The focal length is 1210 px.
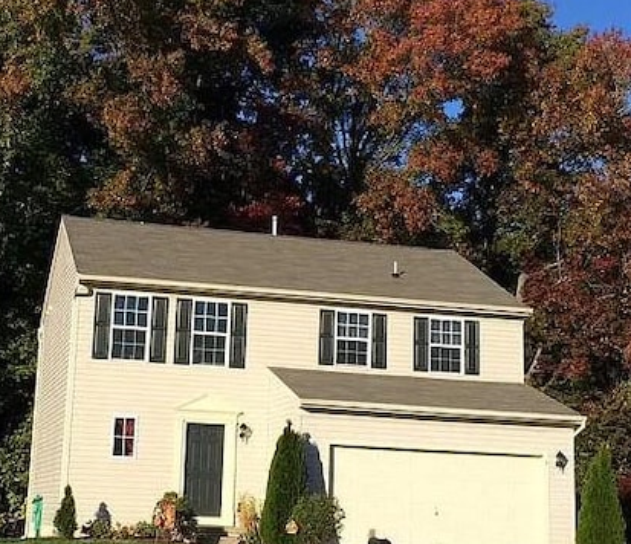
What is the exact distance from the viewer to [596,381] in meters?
38.5

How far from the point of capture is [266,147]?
3973cm

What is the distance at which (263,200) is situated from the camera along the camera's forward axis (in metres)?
38.2

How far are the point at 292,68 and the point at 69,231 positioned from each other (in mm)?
14567

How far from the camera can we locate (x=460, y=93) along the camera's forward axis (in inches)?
1515

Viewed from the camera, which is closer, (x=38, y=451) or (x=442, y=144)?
(x=38, y=451)

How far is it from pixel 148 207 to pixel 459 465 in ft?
48.3

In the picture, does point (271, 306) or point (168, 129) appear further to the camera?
point (168, 129)

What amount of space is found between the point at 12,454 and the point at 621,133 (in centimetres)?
2073

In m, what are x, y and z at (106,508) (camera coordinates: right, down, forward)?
(-4.29, 4.84, 25.04)

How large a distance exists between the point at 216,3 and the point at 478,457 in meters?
17.8

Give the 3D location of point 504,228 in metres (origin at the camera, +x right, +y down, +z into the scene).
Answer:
(6.32, -1.45, 40.23)

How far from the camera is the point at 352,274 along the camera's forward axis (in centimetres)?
2913

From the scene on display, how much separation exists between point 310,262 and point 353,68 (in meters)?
11.7

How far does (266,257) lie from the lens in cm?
2939

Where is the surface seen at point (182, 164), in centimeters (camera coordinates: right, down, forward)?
(-395, -320, 3619)

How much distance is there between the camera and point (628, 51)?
3788 cm

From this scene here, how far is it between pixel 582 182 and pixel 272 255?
12.5m

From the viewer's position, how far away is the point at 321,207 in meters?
41.3

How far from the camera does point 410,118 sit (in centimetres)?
3900

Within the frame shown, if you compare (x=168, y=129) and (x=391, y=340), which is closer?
(x=391, y=340)
